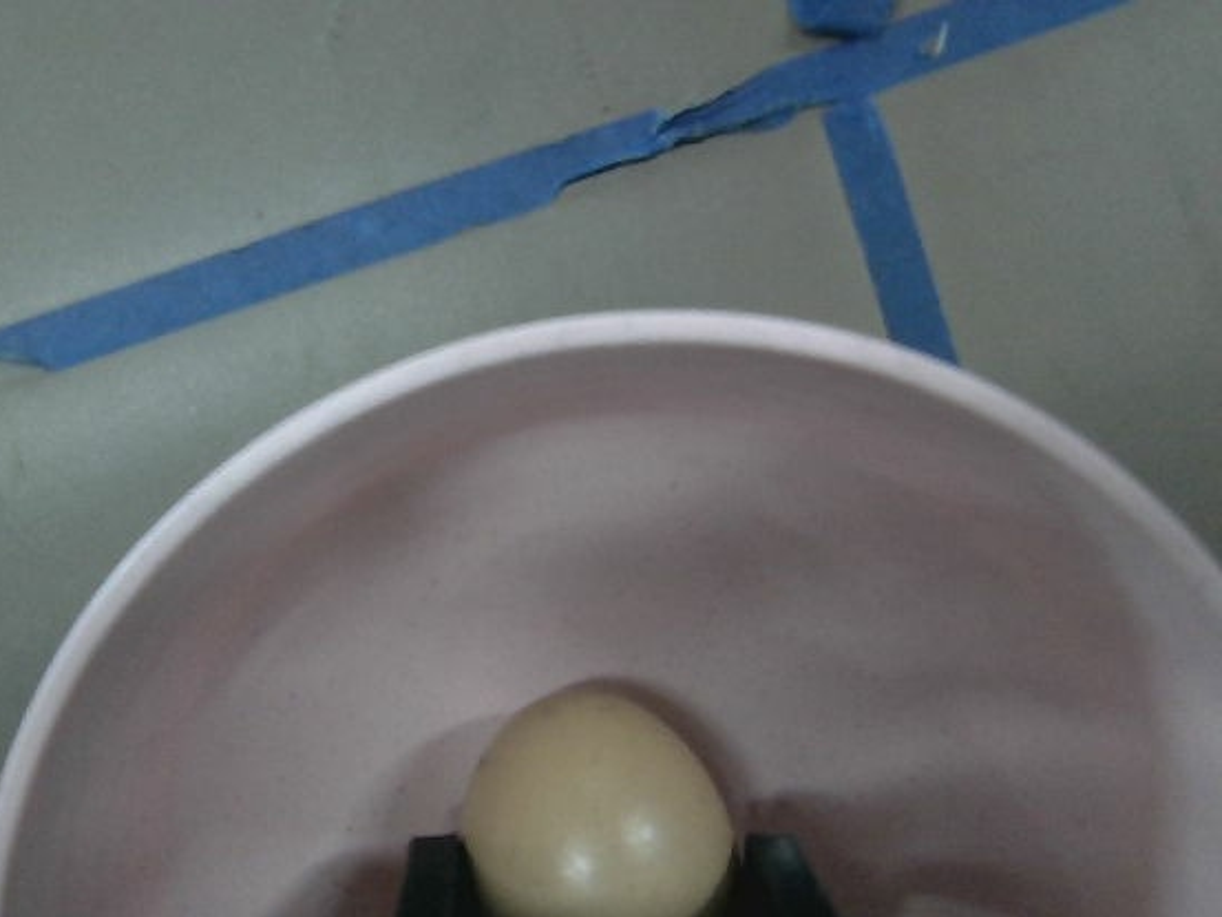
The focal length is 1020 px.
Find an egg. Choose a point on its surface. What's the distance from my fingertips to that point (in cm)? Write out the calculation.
Where the fingertips would meet: pixel (600, 900), depth ≈ 16.0 cm
Egg: pixel (595, 823), depth ≈ 14.2 cm
Forward = object depth - fingertip depth = 14.2 - 16.0 = -1.8 cm
Right of the fingertips ≈ -0.2 cm
Down from the fingertips ≈ -1.7 cm
Straight-line distance = √(forward² + right² + down²) = √((-1.8)² + (-0.2)² + (-1.7)²) = 2.5 cm
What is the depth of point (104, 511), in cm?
17.4
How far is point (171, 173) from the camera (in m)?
0.170
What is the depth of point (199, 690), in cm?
14.3
